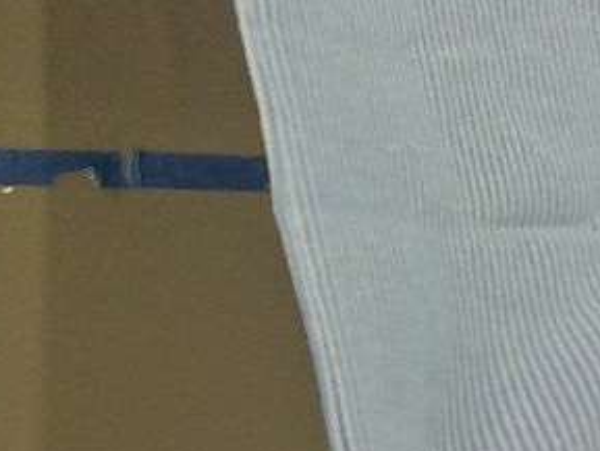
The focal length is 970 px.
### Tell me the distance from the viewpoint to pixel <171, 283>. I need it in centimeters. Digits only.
26.3

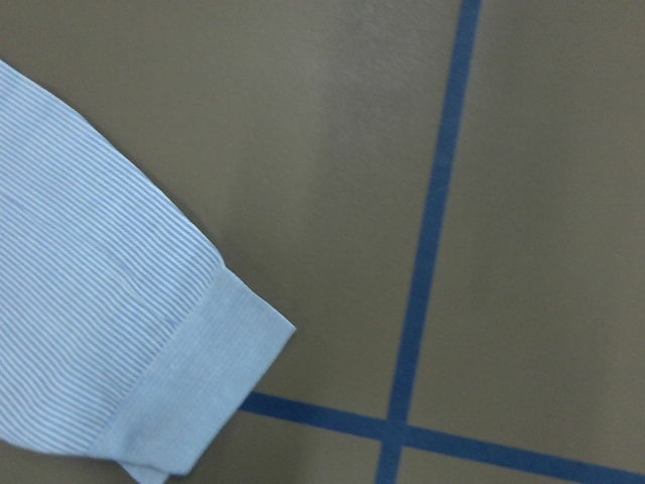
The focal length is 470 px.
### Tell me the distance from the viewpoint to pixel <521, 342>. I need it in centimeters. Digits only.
22.4

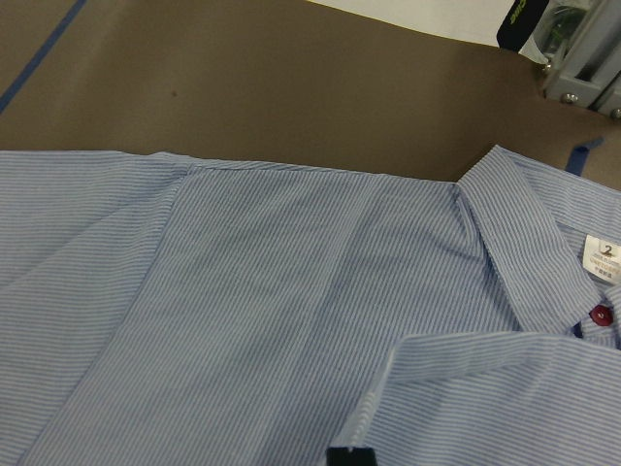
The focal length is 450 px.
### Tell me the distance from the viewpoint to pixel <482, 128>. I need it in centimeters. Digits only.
30.5

